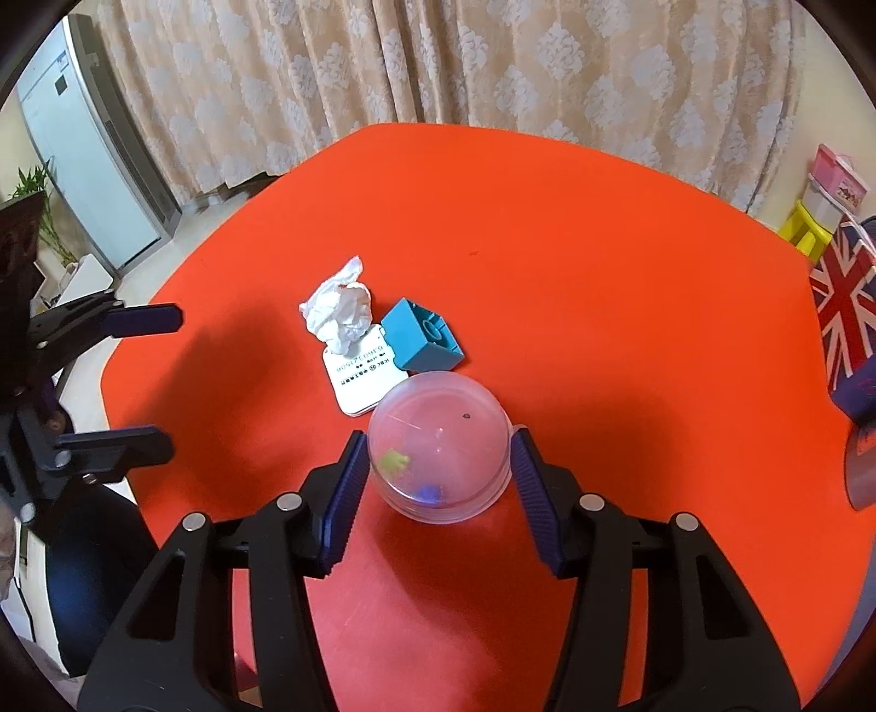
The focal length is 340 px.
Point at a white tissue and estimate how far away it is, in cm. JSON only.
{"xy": [335, 313], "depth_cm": 16.6}
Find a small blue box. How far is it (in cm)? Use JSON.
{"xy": [421, 339], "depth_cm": 15.1}
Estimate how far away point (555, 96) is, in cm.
71.9
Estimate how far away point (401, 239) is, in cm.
24.5
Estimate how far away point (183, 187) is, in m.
1.270
